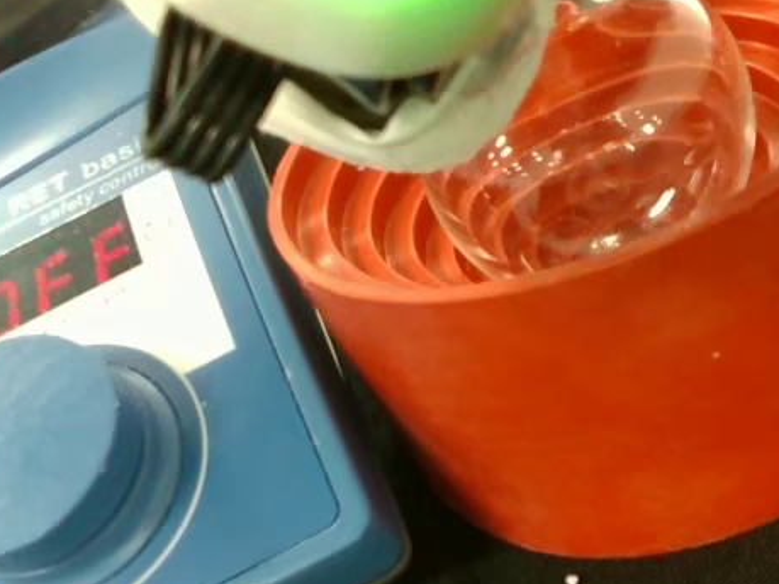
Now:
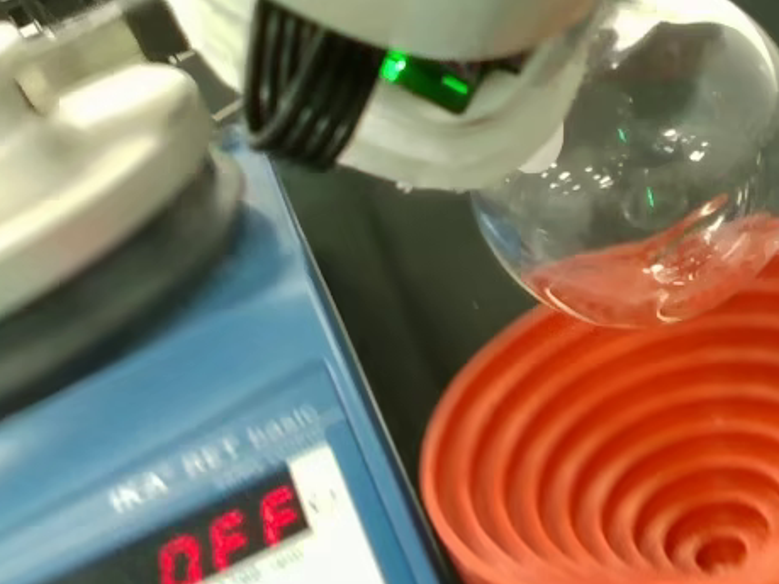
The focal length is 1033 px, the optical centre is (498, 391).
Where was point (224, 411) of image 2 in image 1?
[56, 145]
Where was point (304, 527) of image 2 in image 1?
[138, 261]
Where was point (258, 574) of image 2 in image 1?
[84, 314]
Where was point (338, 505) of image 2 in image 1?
[175, 232]
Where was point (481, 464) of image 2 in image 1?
[349, 189]
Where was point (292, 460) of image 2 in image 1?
[128, 191]
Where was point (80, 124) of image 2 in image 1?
out of view
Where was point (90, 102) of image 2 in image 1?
out of view
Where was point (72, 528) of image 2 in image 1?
out of view
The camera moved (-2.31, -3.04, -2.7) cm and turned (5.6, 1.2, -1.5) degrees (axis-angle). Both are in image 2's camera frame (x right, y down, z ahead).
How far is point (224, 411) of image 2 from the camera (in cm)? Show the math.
Same point in image 1: (56, 145)
Lens distortion: small
Without the rotation = (56, 145) rotated by (-5.6, -1.2, 1.5) degrees = (44, 236)
Parallax in x = 44 - 224 = -180 px
Pixels from centre = 44 - 498 = -454 px
Depth = (focal length × move right - pixels from centre × move ahead) / parallax = (1033 × (-2.31) - (-454) × (-2.7)) / (-180) = (-2386.23 - 1225.8) / (-180) = -3612.03 / (-180) = 20.1 cm
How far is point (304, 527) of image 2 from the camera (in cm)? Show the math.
Same point in image 1: (138, 261)
Lens distortion: small
Without the rotation = (138, 261) rotated by (-5.6, -1.2, 1.5) degrees = (119, 352)
Parallax in x = 119 - 304 = -185 px
Pixels from centre = 119 - 498 = -379 px
Depth = (focal length × move right - pixels from centre × move ahead) / parallax = (1033 × (-2.31) - (-379) × (-2.7)) / (-185) = (-2386.23 - 1023.3) / (-185) = -3409.53 / (-185) = 18.4 cm
